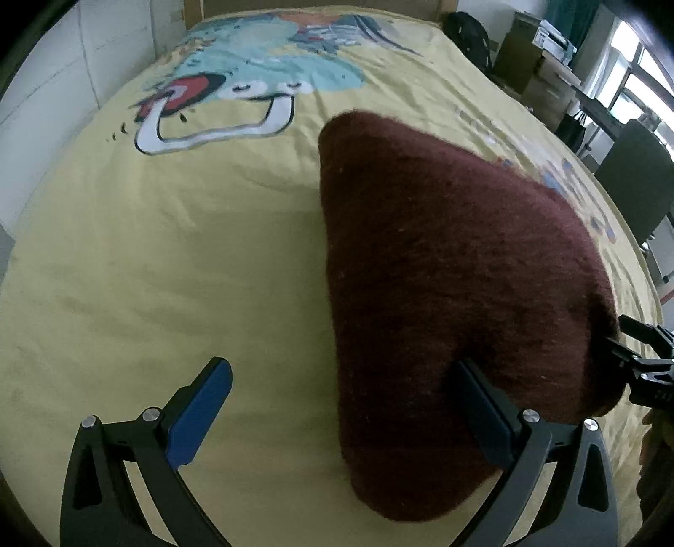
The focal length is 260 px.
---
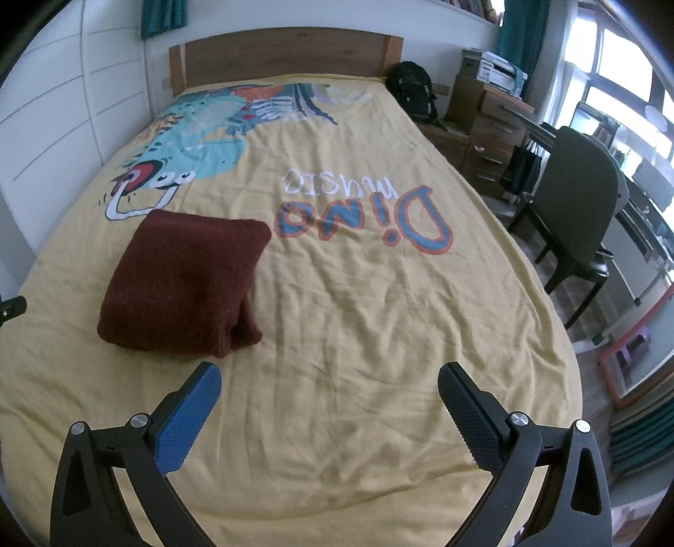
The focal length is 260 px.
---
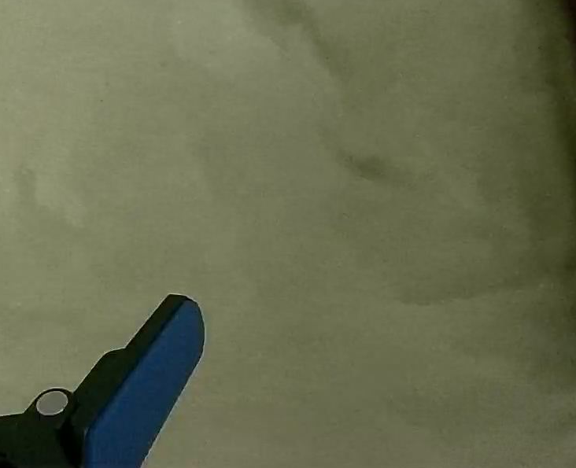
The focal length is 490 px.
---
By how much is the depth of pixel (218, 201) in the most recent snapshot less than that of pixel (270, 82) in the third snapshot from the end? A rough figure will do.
151 mm
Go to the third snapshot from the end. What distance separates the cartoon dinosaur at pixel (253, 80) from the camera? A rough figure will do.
340 mm
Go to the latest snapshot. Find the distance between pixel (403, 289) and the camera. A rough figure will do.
177 mm
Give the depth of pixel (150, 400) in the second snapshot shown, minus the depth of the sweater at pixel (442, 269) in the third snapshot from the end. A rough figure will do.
156 mm
